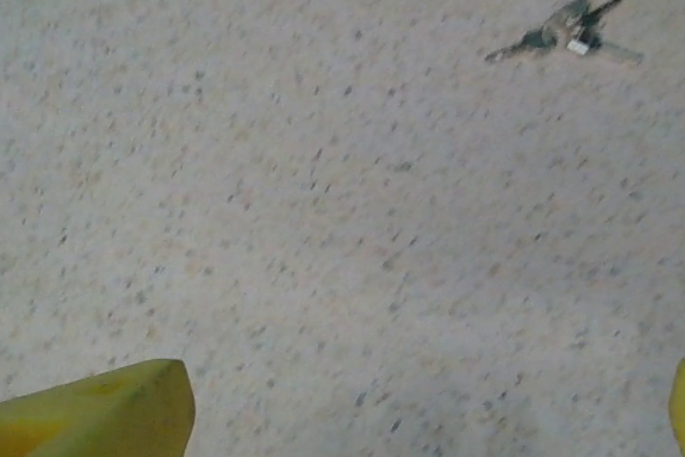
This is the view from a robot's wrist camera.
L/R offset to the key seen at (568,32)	7 centimeters to the right
